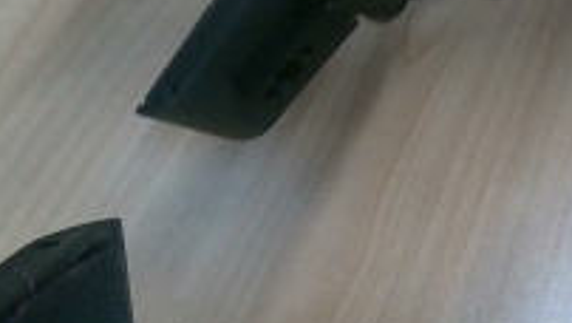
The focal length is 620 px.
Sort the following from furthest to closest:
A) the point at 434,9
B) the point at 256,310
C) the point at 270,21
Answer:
the point at 434,9 → the point at 256,310 → the point at 270,21

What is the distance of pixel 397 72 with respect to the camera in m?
0.206

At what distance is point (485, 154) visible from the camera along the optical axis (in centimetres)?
18.7

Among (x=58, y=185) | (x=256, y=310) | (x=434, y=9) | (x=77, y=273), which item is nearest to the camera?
(x=77, y=273)

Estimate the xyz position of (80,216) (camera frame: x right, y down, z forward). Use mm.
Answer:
(-59, 17, 188)

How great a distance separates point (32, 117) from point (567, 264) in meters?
0.171

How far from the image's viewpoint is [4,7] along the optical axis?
0.770 feet

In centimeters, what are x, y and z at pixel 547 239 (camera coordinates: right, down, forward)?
(7.6, 2.2, 17.0)

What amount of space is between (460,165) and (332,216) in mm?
43

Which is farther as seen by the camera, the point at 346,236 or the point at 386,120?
the point at 386,120

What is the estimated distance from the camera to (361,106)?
0.200 m

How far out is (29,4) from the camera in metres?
0.234

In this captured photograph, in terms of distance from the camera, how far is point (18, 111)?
0.210 m

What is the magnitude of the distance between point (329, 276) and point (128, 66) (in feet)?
0.329

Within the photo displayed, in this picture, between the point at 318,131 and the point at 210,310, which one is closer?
the point at 210,310

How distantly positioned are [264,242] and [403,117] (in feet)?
0.198

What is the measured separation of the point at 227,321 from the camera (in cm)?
16.6

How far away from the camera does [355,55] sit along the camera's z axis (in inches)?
8.32

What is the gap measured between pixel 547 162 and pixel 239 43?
114 millimetres

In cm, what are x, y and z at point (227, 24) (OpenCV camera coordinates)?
(-1.0, -2.4, 11.3)

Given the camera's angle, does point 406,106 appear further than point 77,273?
Yes

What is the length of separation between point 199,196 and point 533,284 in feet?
0.330

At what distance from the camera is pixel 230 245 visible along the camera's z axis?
178 mm
